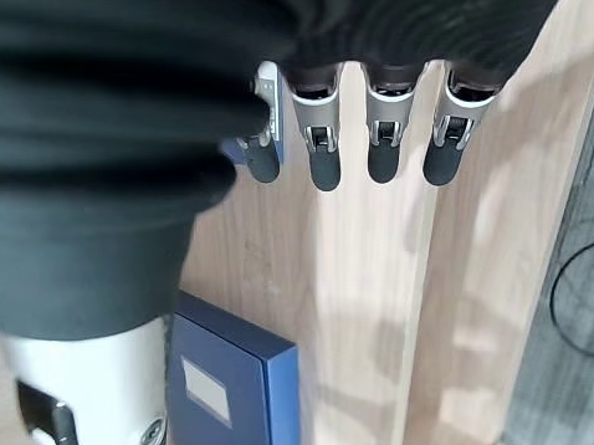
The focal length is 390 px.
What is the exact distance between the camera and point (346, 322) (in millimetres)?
337

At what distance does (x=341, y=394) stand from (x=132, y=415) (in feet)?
1.087

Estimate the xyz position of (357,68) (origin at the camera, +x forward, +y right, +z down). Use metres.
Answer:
(0.285, 0.042, -0.105)

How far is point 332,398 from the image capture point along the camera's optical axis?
37.0cm

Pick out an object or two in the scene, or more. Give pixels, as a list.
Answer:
- vertical wooden panel (359, 363)

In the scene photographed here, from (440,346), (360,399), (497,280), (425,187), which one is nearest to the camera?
(425,187)

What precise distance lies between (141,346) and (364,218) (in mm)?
255

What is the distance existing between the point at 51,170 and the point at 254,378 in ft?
1.220

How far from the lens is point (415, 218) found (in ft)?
0.900

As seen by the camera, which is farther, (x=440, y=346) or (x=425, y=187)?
(x=440, y=346)

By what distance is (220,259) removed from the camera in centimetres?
45.6

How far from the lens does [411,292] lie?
0.288 metres

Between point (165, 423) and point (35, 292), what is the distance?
42mm

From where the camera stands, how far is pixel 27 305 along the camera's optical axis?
0.051 metres

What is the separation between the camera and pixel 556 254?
0.615 m

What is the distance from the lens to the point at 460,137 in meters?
0.140

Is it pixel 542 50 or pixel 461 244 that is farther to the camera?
pixel 461 244

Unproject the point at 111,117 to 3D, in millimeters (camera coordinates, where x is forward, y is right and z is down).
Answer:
(44, -20, -11)
